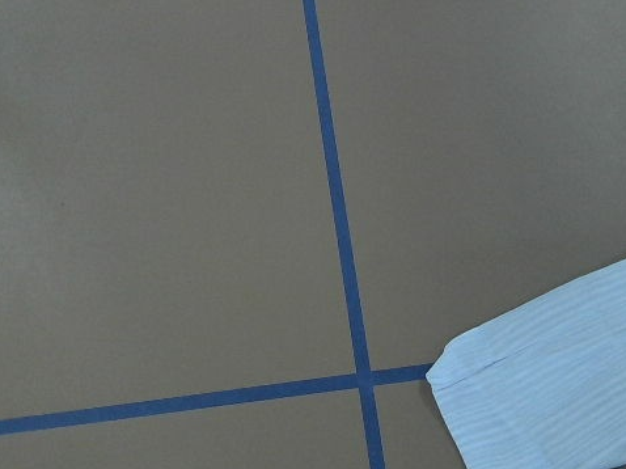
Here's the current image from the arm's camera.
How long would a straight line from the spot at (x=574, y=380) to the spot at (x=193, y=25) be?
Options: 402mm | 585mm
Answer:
402mm
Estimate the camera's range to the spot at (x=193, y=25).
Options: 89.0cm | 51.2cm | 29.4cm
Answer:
51.2cm
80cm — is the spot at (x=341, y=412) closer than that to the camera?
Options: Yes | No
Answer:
Yes
